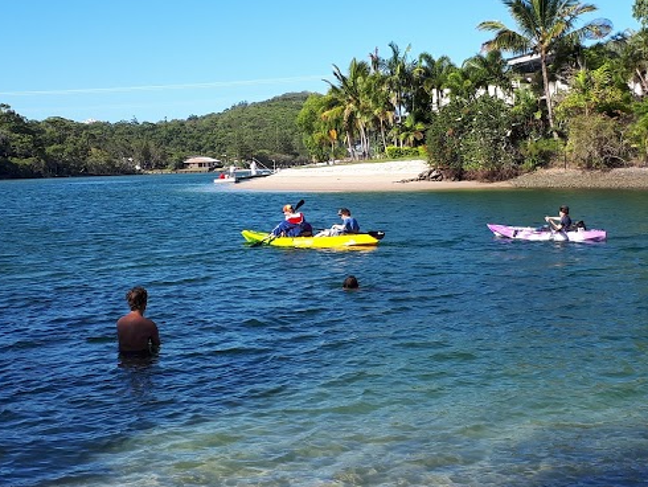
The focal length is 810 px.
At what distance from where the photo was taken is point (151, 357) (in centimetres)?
1269

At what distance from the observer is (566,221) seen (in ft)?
83.7

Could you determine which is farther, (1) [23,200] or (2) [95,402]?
(1) [23,200]

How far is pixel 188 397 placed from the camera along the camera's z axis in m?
10.8

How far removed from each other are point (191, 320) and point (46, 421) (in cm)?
633

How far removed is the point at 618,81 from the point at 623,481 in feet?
171

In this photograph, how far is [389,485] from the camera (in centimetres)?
750

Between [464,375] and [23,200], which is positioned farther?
[23,200]

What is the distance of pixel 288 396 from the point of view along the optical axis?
10.6 metres

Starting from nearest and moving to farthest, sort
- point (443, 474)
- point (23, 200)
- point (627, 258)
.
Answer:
point (443, 474) < point (627, 258) < point (23, 200)

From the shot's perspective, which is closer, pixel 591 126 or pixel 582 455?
pixel 582 455

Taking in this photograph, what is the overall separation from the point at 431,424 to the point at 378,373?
244cm

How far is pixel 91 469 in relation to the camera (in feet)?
27.2

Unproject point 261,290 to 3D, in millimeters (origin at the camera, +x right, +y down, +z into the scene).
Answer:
(-1485, 1108, 19656)

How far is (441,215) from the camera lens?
3788 cm

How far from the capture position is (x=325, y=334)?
1455 cm

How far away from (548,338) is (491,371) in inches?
93.5

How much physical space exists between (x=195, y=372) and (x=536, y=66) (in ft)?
176

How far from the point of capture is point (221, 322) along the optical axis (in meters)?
15.9

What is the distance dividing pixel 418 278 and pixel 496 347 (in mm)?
7497

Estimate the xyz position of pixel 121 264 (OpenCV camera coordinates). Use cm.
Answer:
(-636, 61, 2594)

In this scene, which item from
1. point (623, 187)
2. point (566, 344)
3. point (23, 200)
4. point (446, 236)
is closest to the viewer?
point (566, 344)

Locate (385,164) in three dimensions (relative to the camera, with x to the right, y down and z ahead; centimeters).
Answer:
(530, -675, 6854)
